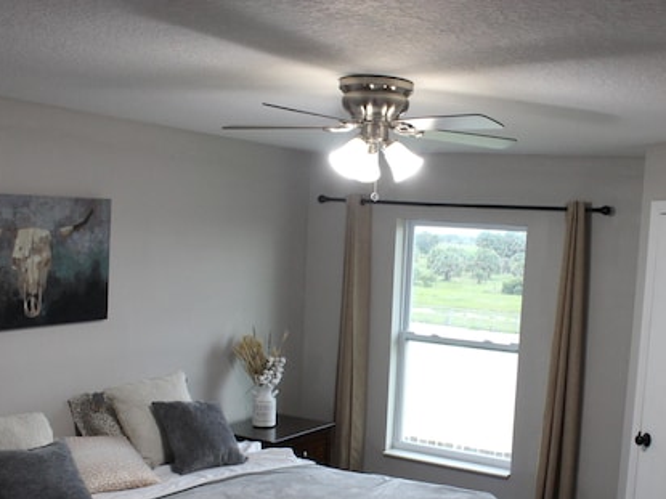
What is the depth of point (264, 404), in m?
5.38
